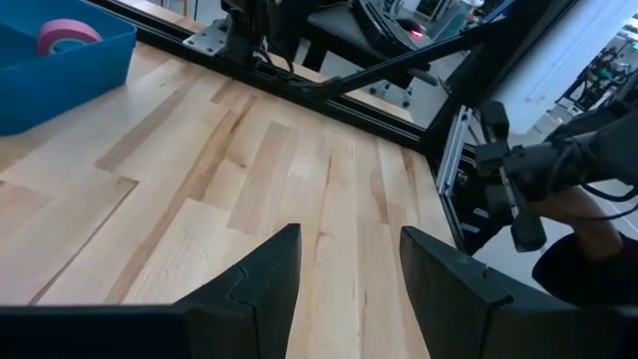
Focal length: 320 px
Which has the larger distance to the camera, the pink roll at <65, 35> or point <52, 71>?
pink roll at <65, 35>
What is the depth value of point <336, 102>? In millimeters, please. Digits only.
585
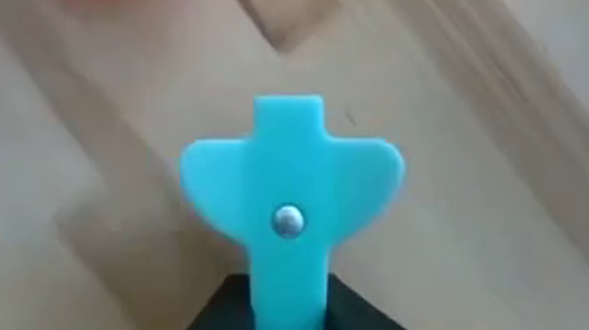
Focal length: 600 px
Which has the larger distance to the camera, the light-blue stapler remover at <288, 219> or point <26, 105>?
point <26, 105>
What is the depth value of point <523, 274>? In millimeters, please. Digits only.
124
